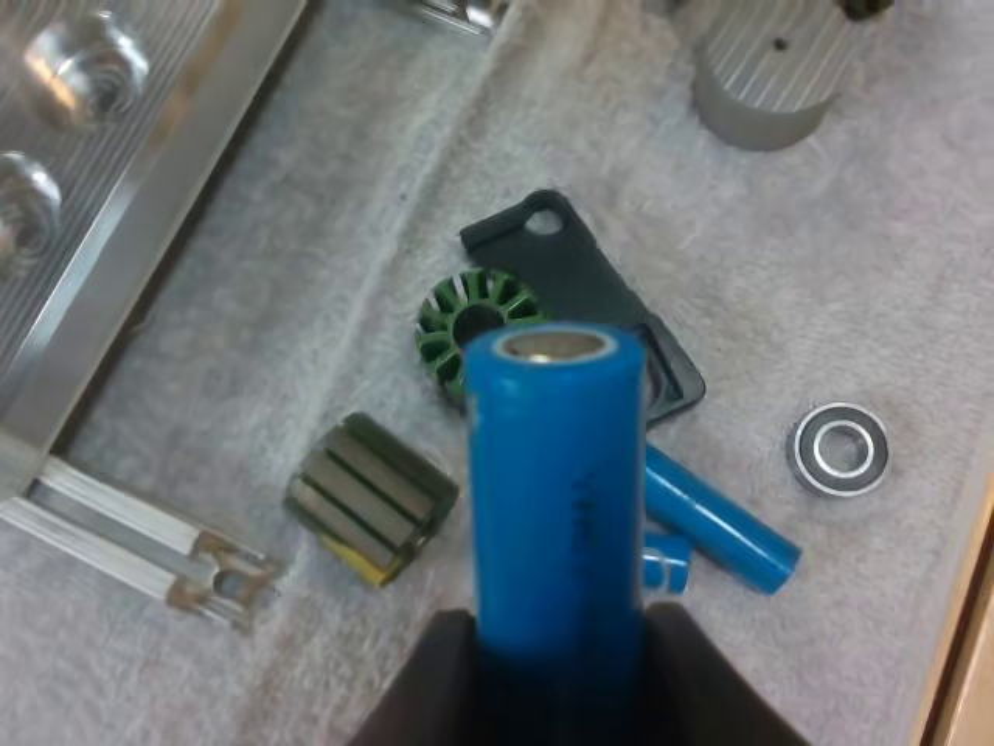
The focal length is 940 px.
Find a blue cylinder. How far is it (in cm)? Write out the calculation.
Pixel: (556, 420)
Endpoints: (474, 534), (642, 534)
Size in pixels = 642 - 474 = 168 px
True size ≈ 1.5 cm
Depth = focal length × true size / size in pixels = 940 × 1.5 / 168 = 8.4 cm
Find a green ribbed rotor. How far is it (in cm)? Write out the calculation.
Pixel: (474, 302)
Endpoints: (426, 366), (515, 278)
Size in pixels = √((515 - 426)² + (366 - 278)²) = 125 px
True size ≈ 3.9 cm
Depth = focal length × true size / size in pixels = 940 × 3.9 / 125 = 29.3 cm
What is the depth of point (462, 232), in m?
0.33
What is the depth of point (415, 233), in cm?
34.0
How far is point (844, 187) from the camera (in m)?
0.34
